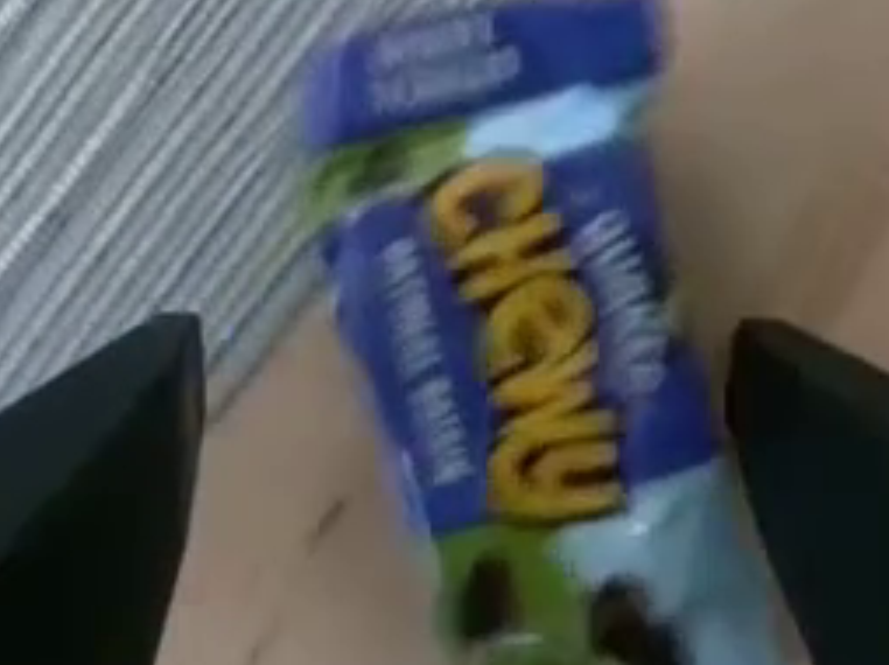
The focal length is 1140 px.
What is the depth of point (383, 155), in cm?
10.0
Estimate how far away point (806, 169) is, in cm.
11.7
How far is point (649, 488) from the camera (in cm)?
9.5
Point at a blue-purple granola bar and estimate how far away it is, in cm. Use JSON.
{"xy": [502, 365], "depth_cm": 9.6}
